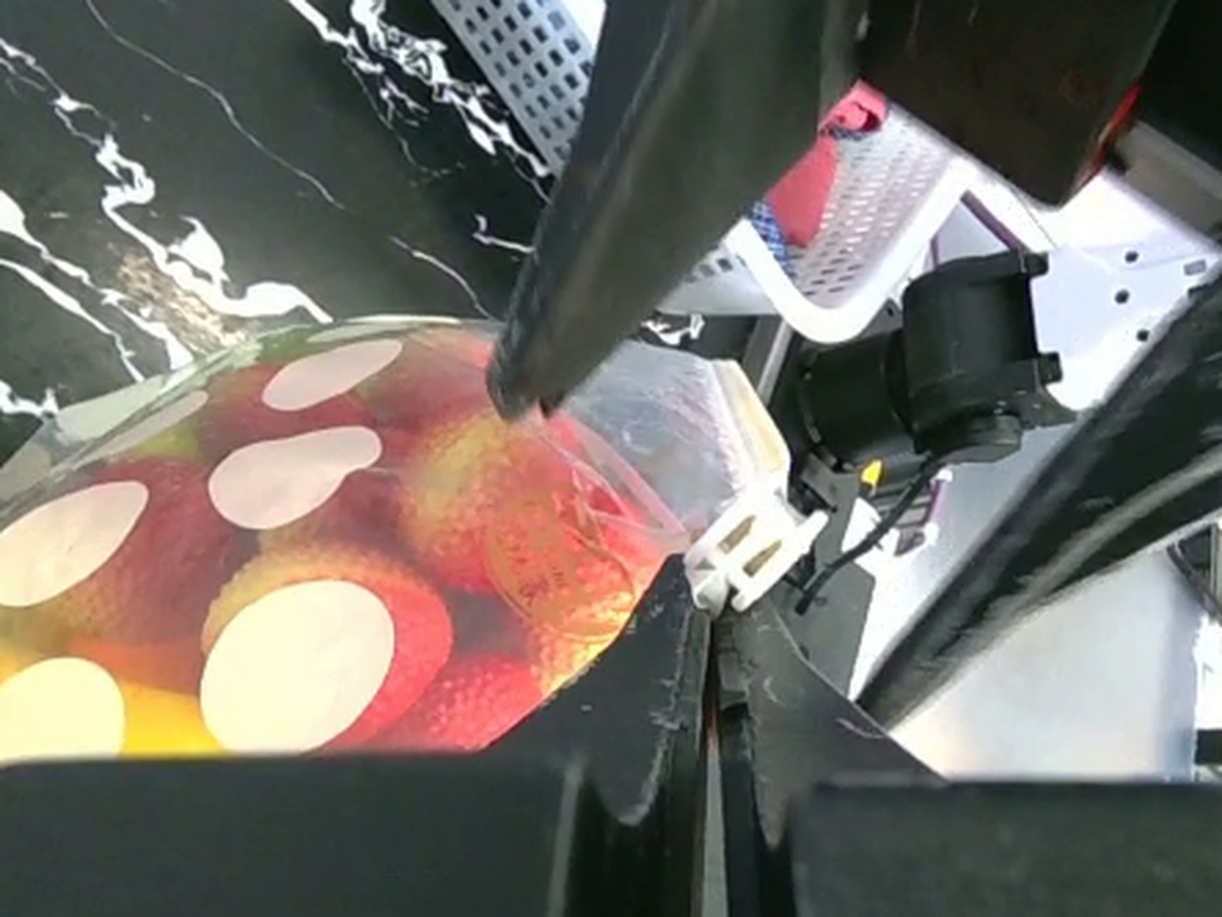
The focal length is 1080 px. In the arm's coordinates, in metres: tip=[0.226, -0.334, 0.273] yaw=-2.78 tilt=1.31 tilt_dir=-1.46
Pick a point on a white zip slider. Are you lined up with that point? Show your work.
White zip slider: pixel (744, 549)
Going straight down, the gripper lands at: (719, 578)
Offset right in the image: about -0.009 m (measured in the arm's xy plane; from this camera angle, the point appears right of the landing spot)
Offset up in the image: about 0.000 m
Image right, in the arm's axes = (cos(yaw), sin(yaw)) = (cos(-2.78), sin(-2.78)) = (-0.935, -0.354)
Image up, in the arm's axes = (-sin(yaw), cos(yaw)) = (0.354, -0.935)
Move = offset right * image right + offset up * image up = -0.009 * (-0.935, -0.354) + 0.000 * (0.354, -0.935) = (0.008, 0.003) m
Target = tip + move = (0.226, -0.334) + (0.008, 0.003) = (0.234, -0.331) m
Distance to move = sqrt(0.008^2 + 0.003^2) = 0.009 m
Lined up (within 0.02 m)? 0.009 < 0.02, so yes
